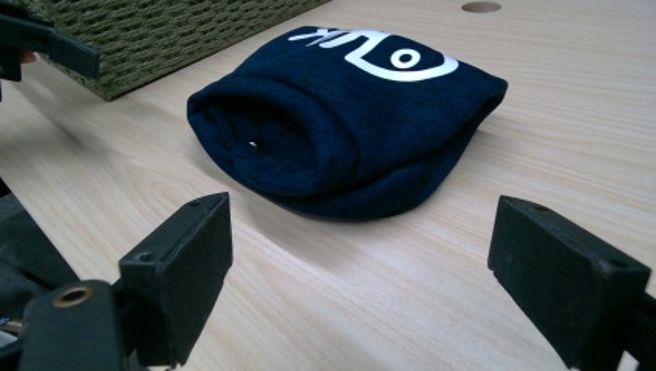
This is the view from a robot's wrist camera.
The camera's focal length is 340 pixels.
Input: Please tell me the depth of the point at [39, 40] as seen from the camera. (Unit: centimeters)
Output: 26.3
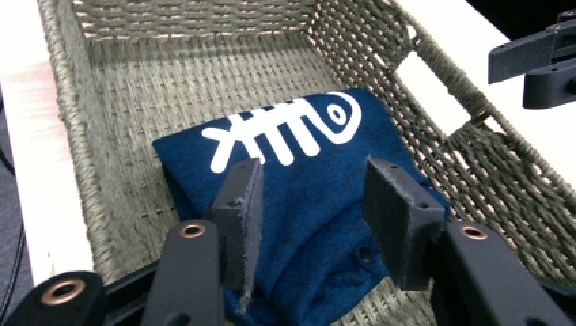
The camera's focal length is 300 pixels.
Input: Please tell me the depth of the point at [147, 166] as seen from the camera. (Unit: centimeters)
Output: 23.7
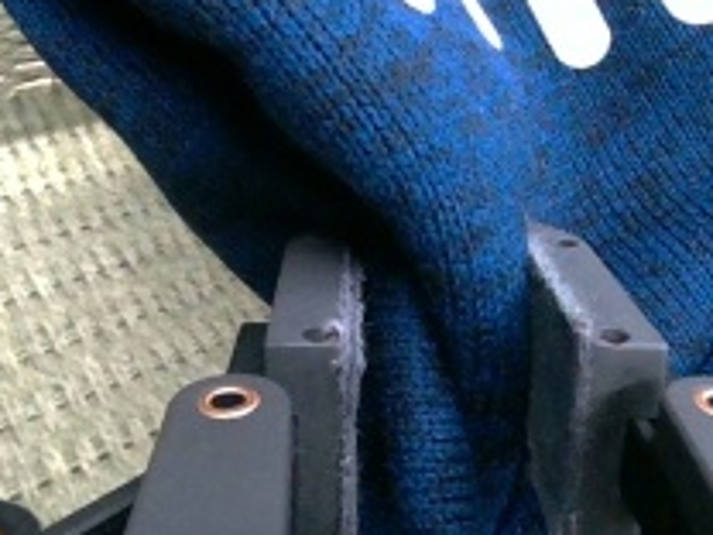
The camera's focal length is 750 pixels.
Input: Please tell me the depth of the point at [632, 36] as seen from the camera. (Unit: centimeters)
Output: 12.7
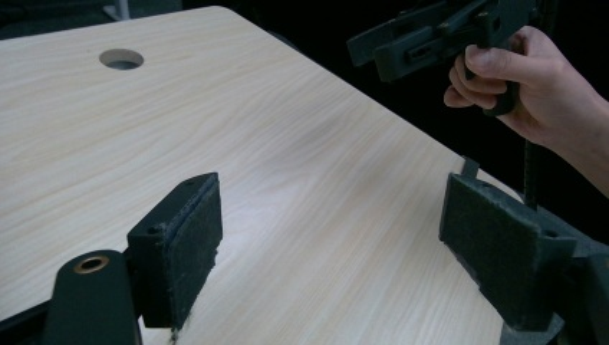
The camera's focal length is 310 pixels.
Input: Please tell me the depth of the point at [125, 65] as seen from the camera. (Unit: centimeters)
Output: 40.8
